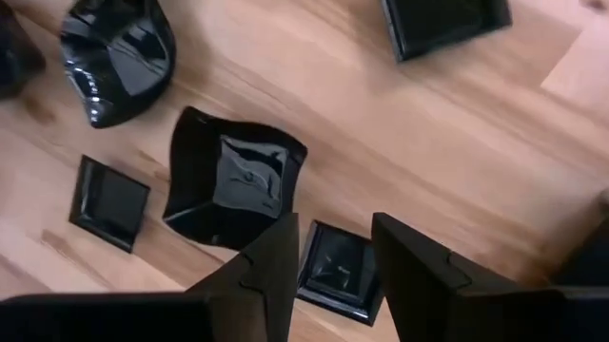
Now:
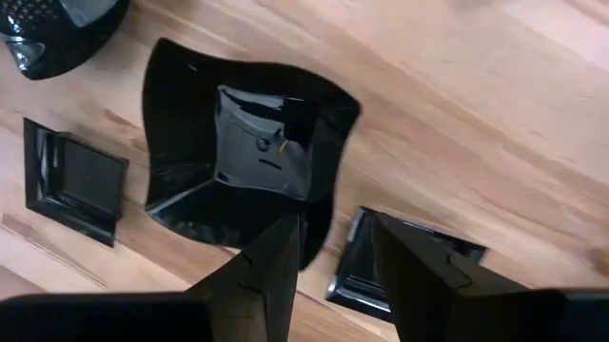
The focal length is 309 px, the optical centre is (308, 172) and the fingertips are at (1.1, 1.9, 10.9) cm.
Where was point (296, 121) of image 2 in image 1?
[270, 160]
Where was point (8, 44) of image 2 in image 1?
[85, 102]
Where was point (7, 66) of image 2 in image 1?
[77, 118]
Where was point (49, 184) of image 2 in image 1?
[86, 205]
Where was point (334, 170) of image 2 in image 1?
[295, 194]
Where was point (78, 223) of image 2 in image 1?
[106, 236]
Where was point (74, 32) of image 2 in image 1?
[131, 98]
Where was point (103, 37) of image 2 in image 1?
[148, 102]
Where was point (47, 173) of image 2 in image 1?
[86, 196]
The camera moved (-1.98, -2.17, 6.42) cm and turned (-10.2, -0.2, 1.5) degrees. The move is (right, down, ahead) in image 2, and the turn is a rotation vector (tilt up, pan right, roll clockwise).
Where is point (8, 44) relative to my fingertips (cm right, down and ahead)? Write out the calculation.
In image 1: (85, 102)
Lens distortion: small
Corrected for the turn = (85, 102) rotated by (10.2, 0.2, -1.5) degrees = (71, 48)
Disparity in x = 71 - 8 = 63 px
Pixels from centre = 71 - 308 = -237 px
Depth = (focal length * move right - pixels from centre * move ahead) / disparity = (309 * (-1.98) - (-237) * 6.42) / 63 = (-611.82 - (-1521.54)) / 63 = 909.72 / 63 = 14.4 cm
Right of the camera = (x - centre x) * depth / focal length = (8 - 308) * 14.4 / 309 = -14.0 cm
Down from the camera = (y - centre y) * depth / focal length = (44 - 172) * 14.4 / 309 = -6.0 cm
From the fingertips = (right, down, depth) - fingertips = (-14.0, -6.0, 14.4) - (1.1, 1.9, 10.9) = (-15.1, -7.9, 3.5) cm
Between the fingers? no
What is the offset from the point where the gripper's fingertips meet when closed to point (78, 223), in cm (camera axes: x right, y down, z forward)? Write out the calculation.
In image 1: (106, 236)
Lens distortion: small
Corrected for the turn = (106, 236) rotated by (10.2, 0.2, -1.5) degrees = (113, 185)
Disparity in y = 185 - 223 = -38 px
Pixels from centre = 185 - 172 = 13 px
Depth = (focal length * move down - pixels from centre * move ahead) / disparity = (309 * (-2.17) - 13 * 6.42) / (-38) = (-670.53 - 83.46) / (-38) = -753.99 / (-38) = 19.8 cm
Right of the camera ≈ -15.0 cm
Down from the camera ≈ 3.3 cm
From the fingertips = (right, down, depth) - fingertips = (-15.0, 3.3, 19.8) - (1.1, 1.9, 10.9) = (-16.1, 1.4, 8.9) cm
Between the fingers? no
